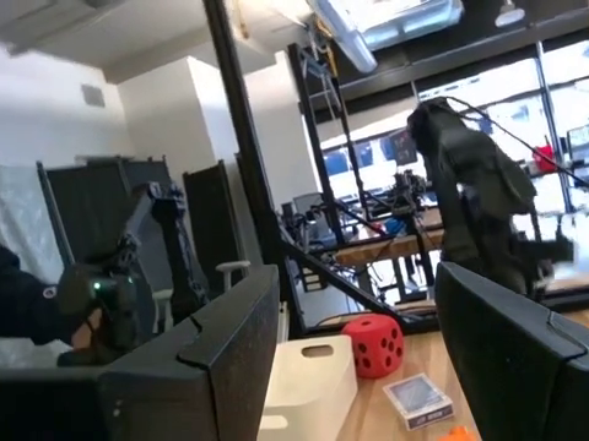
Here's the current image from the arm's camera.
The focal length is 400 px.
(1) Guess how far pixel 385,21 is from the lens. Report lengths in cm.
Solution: 427.8 cm.
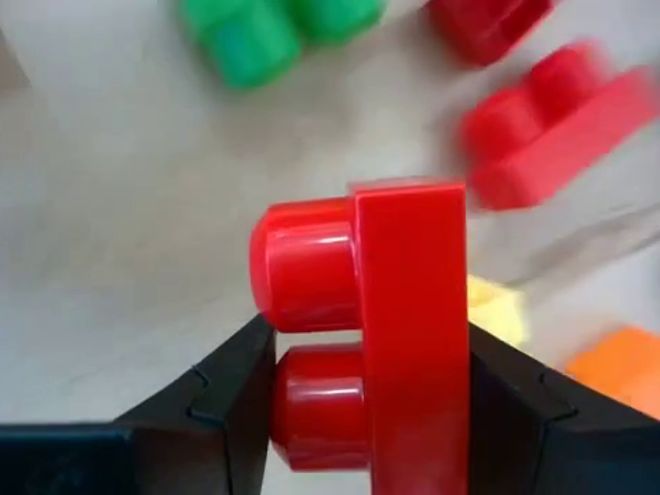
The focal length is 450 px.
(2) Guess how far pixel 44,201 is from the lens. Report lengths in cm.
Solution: 14.5 cm.
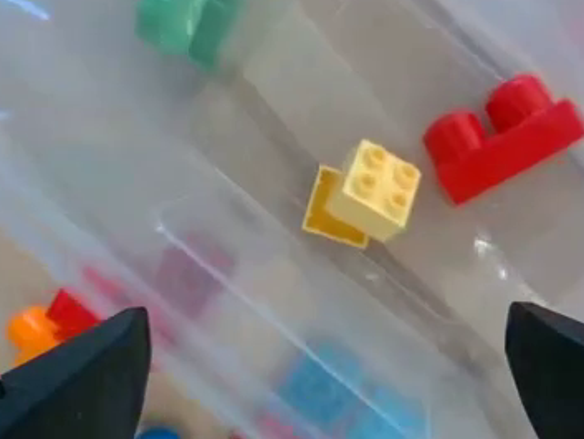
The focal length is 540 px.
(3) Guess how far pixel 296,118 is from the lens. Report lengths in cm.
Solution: 28.5 cm.
